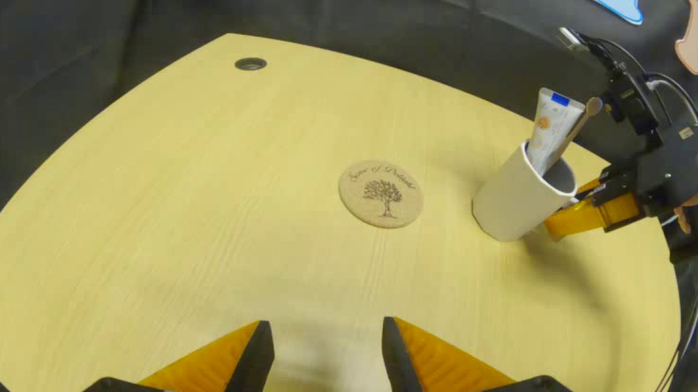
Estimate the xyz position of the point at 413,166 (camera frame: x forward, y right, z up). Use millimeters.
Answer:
(396, 87, 45)

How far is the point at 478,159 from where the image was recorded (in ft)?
1.434

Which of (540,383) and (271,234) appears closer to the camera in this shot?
(540,383)

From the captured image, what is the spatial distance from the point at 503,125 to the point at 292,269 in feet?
1.664

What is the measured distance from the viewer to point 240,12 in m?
0.626

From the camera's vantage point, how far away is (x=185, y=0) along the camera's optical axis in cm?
60.4

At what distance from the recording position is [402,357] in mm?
109

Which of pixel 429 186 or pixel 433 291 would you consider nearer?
pixel 433 291

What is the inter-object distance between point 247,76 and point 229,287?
0.412m

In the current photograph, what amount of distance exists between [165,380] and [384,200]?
0.979 feet

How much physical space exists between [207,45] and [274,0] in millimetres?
223

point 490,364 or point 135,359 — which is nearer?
point 135,359

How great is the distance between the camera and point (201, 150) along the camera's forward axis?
0.341 meters

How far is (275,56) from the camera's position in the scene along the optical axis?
1.790 feet

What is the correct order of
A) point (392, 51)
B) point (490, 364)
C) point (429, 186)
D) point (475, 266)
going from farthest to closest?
point (392, 51) > point (429, 186) > point (475, 266) > point (490, 364)

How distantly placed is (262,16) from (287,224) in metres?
0.668

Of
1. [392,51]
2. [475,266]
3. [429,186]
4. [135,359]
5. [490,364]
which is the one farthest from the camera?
[392,51]

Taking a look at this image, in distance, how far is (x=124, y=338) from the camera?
0.589 ft

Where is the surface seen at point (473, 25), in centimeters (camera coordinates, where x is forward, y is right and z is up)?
(50.0, 26.9, 40.5)

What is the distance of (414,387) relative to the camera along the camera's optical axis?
0.086 metres

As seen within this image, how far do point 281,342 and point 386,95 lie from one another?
1.530ft

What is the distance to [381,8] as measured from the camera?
0.545 metres

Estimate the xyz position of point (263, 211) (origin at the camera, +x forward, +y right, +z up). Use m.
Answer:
(0.304, -0.089, -0.019)
